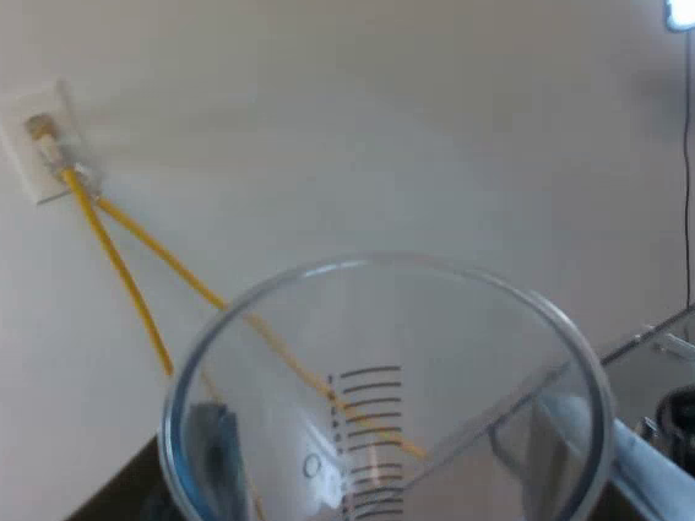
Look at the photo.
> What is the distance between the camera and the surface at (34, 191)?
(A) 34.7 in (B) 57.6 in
A
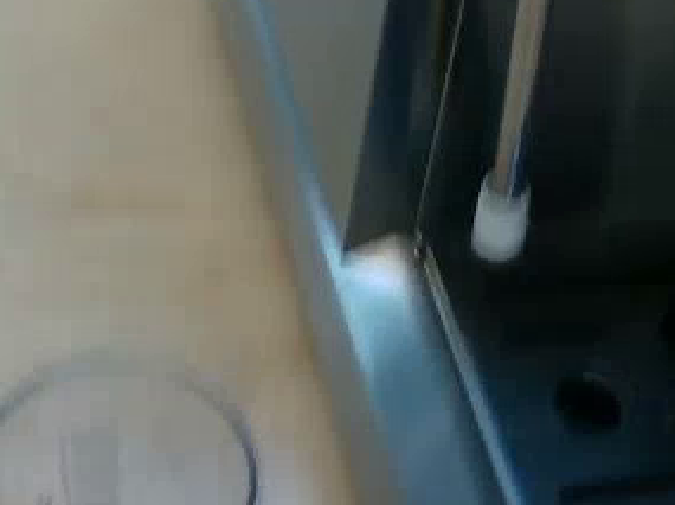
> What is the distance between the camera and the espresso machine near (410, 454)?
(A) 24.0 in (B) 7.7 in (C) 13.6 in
C
